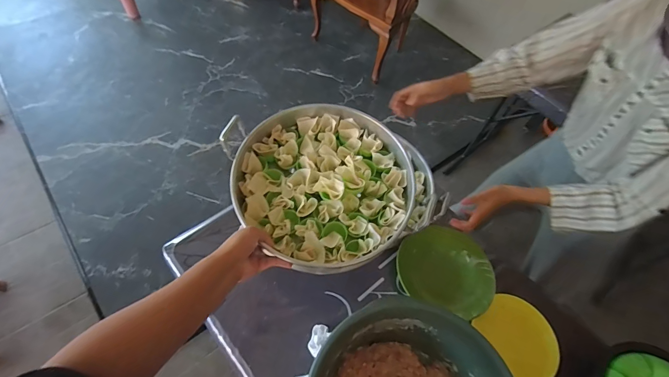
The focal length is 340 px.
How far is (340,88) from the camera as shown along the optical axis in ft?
7.211

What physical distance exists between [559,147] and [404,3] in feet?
4.262

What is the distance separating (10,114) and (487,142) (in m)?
2.687

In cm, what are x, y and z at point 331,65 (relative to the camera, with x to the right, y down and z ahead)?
(-1.8, -82.5, 230.9)

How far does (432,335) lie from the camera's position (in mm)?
654

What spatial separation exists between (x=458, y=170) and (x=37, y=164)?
7.064 feet

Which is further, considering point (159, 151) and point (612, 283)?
point (159, 151)

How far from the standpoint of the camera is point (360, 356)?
25.62 inches

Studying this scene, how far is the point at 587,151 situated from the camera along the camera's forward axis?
2.578ft

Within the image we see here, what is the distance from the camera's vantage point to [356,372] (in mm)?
630

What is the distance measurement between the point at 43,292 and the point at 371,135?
1.496 meters

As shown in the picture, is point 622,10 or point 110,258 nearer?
point 622,10

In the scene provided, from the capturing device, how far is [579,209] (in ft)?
2.273

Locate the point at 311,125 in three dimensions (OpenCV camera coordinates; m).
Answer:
(-0.049, -0.137, 0.749)

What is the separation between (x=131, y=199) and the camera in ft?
5.358

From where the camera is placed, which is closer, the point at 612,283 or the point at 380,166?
the point at 380,166

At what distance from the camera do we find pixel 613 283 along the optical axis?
1498mm

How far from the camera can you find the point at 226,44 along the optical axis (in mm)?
2417

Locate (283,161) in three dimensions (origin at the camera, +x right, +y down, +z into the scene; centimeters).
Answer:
(-10.3, -5.5, 69.9)

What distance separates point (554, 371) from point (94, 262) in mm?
1652

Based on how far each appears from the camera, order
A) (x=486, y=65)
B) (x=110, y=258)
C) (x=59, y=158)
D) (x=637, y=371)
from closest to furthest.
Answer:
(x=637, y=371) → (x=486, y=65) → (x=110, y=258) → (x=59, y=158)

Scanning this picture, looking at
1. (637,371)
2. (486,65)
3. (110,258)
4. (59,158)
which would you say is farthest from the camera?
(59,158)

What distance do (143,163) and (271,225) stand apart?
4.707 feet
